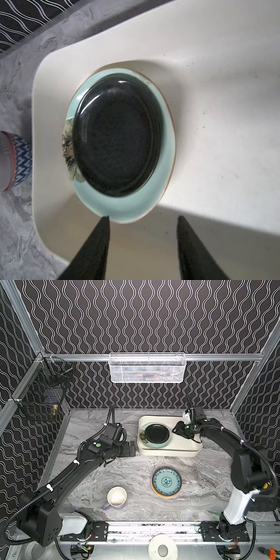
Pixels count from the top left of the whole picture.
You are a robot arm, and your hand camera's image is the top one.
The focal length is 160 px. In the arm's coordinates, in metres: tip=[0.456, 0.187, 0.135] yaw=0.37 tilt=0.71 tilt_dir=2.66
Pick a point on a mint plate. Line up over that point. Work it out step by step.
Mint plate: at (132, 208)
Spot straight below the gripper: (187, 182)
Gap right in the picture ≈ -0.066 m
Gap up in the picture ≈ -0.034 m
Picture right, in the arm's axes = (cos(yaw), sin(yaw)) = (cos(0.37), sin(0.37)) = (0.932, 0.362)
Picture up, in the arm's axes = (-sin(yaw), cos(yaw)) = (-0.362, 0.932)
Move = gap right × picture right + gap up × picture up = -0.066 × (0.932, 0.362) + (-0.034) × (-0.362, 0.932) = (-0.049, -0.056) m
New position = tip + move = (0.456, 0.187) + (-0.049, -0.056) = (0.407, 0.131) m
Length of the move = √((-0.049)² + (-0.056)²) = 0.074 m
Lined up already (within 0.02 m)? 0.074 ≥ 0.02, so no
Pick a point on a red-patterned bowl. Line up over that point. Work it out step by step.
Red-patterned bowl: at (22, 162)
Spot straight below the gripper: (187, 182)
Gap right in the picture ≈ -0.318 m
Gap up in the picture ≈ 0.012 m
Picture right, in the arm's axes = (cos(yaw), sin(yaw)) = (cos(0.37), sin(0.37)) = (0.932, 0.362)
Picture up, in the arm's axes = (-sin(yaw), cos(yaw)) = (-0.362, 0.932)
Move = gap right × picture right + gap up × picture up = -0.318 × (0.932, 0.362) + 0.012 × (-0.362, 0.932) = (-0.301, -0.104) m
New position = tip + move = (0.456, 0.187) + (-0.301, -0.104) = (0.155, 0.083) m
Length of the move = √((-0.301)² + (-0.104)²) = 0.318 m
Lined up already (within 0.02 m)? 0.318 ≥ 0.02, so no
